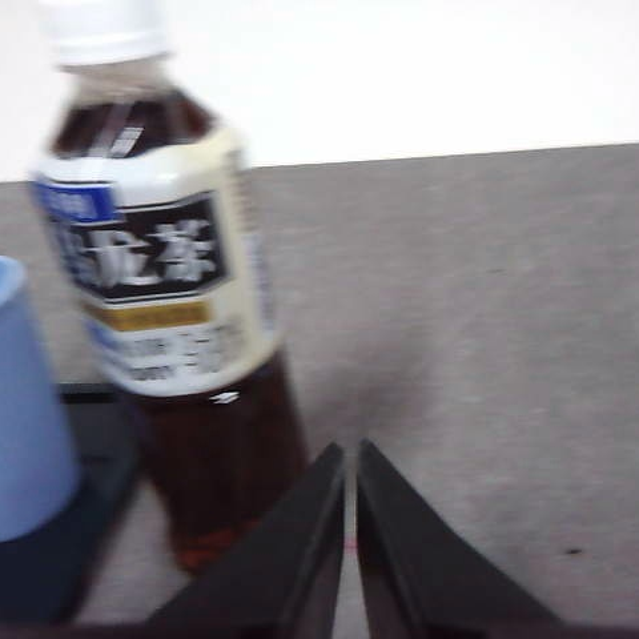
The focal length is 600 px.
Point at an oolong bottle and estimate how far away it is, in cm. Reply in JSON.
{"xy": [169, 305], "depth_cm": 17.7}
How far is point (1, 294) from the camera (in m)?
0.221
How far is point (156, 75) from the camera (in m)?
0.167
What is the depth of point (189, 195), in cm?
16.5
